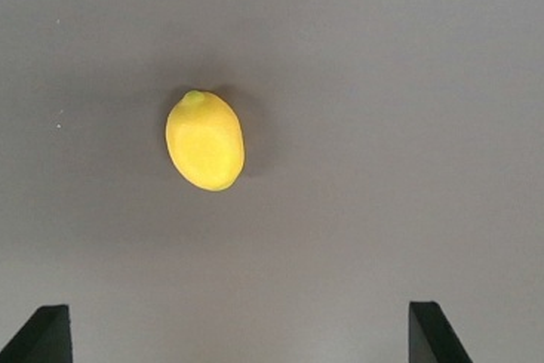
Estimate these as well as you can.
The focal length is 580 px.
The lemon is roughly 6.3 cm across.
